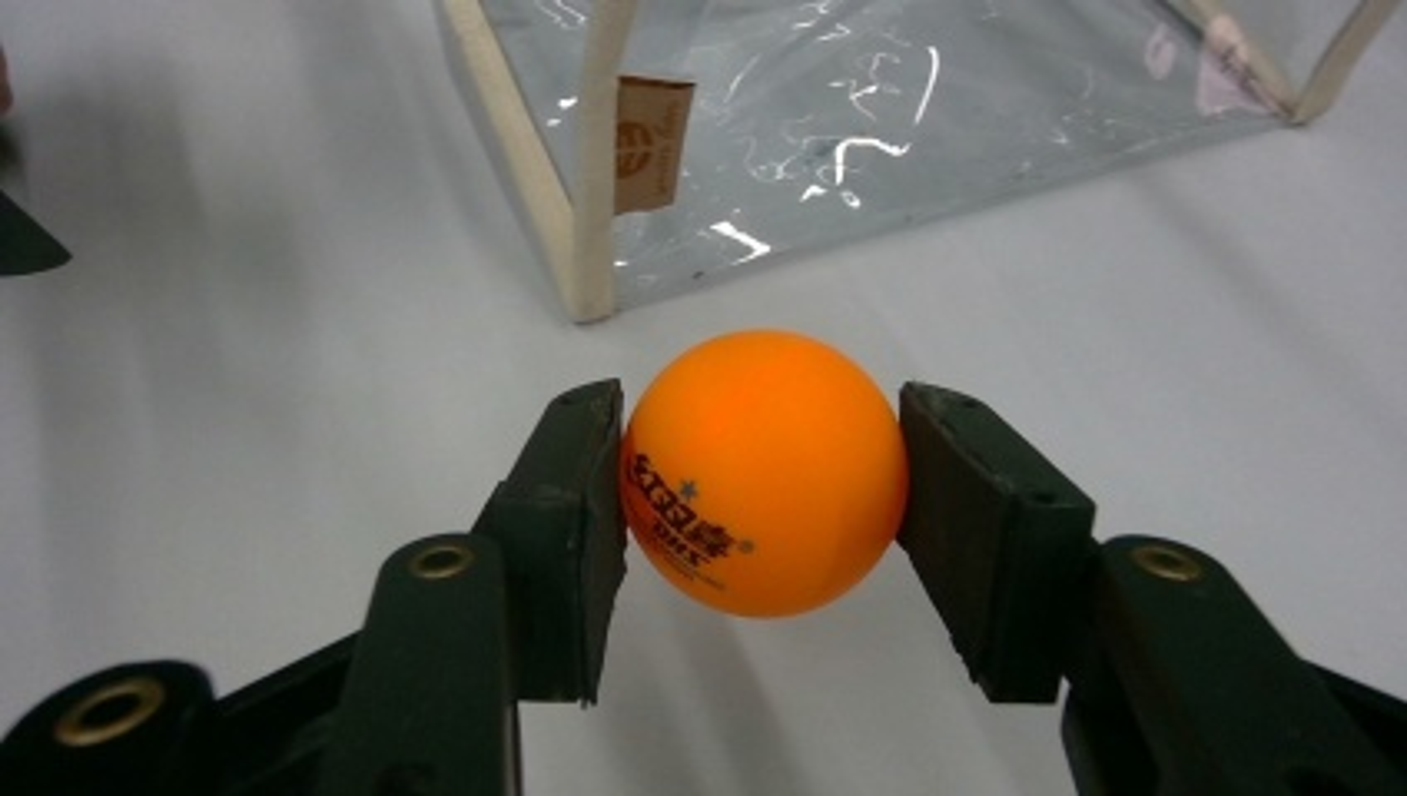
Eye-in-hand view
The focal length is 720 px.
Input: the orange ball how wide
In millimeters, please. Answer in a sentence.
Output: The true width of the orange ball is 32mm.
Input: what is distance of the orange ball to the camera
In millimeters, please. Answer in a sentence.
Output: The camera depth at the orange ball is 73mm.
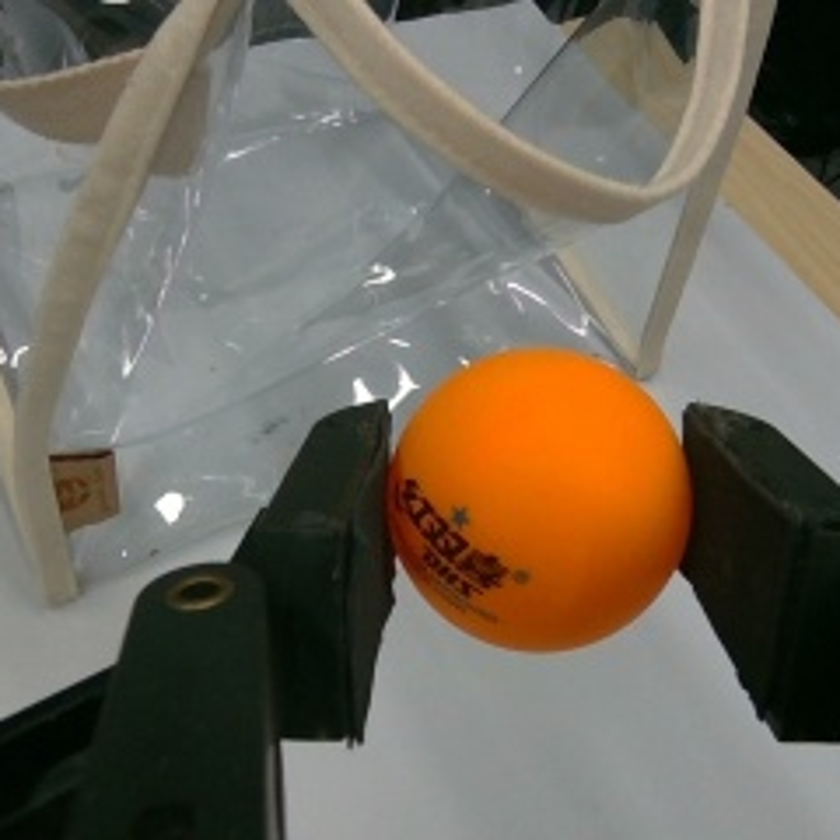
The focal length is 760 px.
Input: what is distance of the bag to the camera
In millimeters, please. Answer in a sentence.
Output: The camera depth at the bag is 360mm.
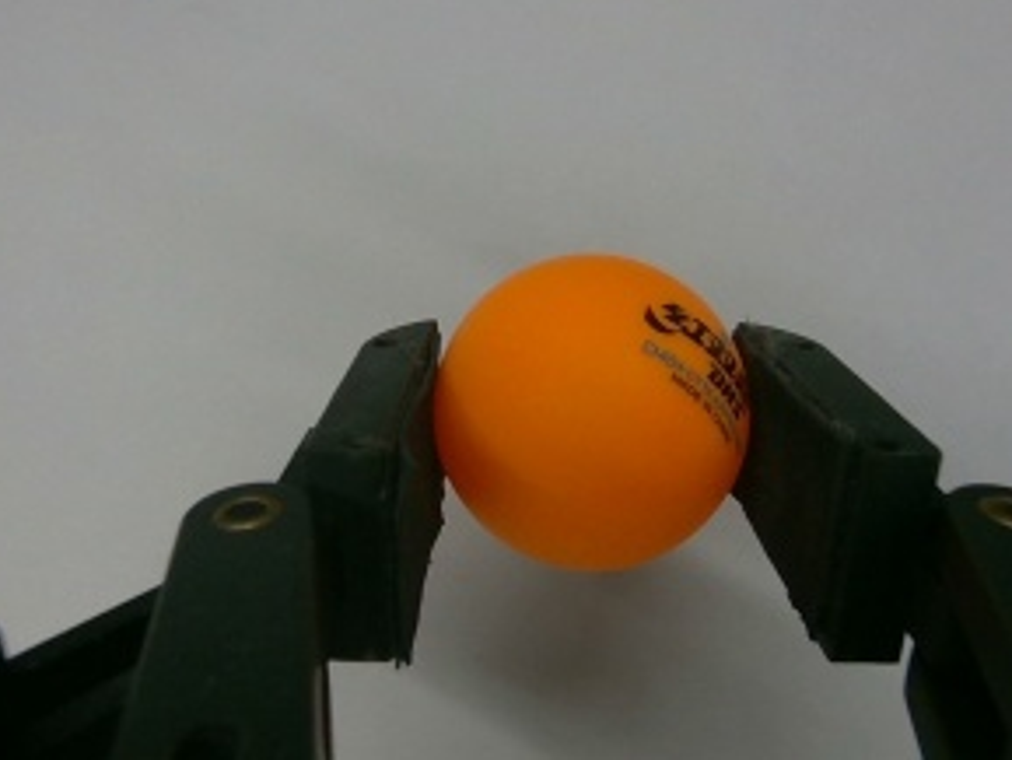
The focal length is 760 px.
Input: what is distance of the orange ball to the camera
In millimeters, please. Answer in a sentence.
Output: The camera depth at the orange ball is 78mm.
